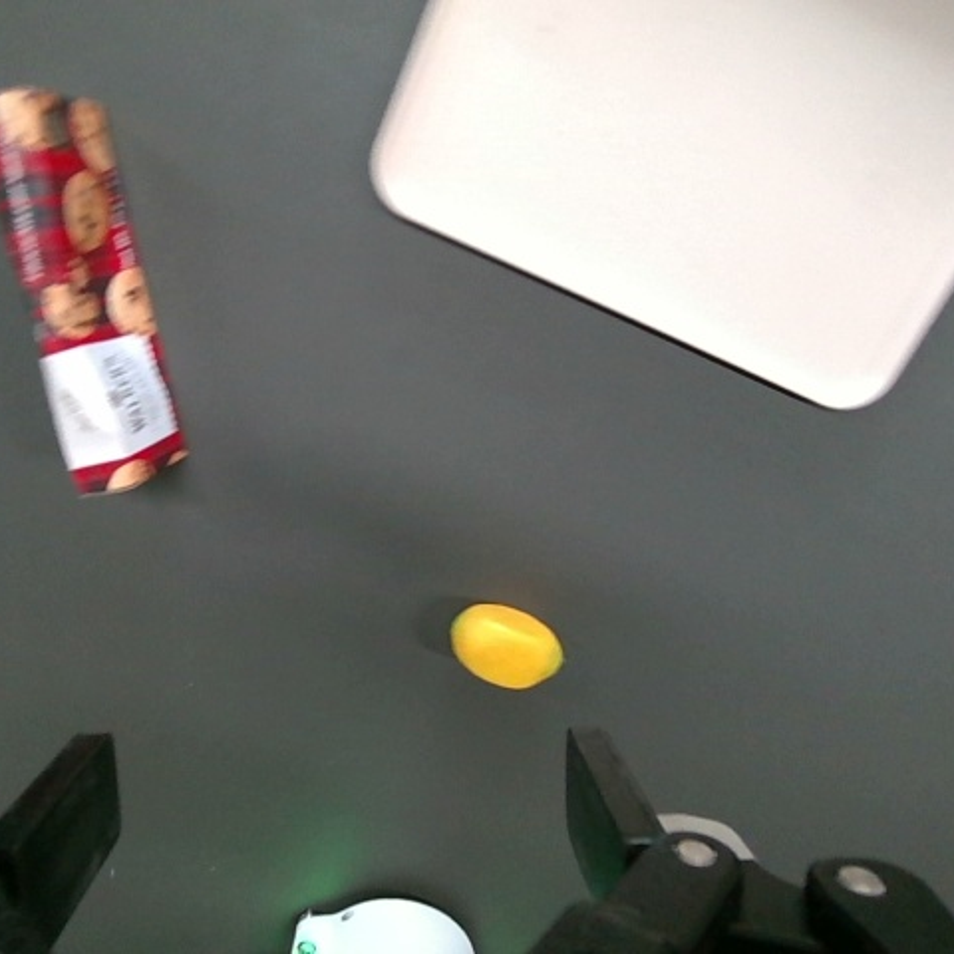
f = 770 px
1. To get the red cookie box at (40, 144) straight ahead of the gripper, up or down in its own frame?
up
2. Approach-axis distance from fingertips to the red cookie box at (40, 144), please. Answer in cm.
31.7
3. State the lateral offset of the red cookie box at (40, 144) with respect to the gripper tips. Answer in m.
left 0.189
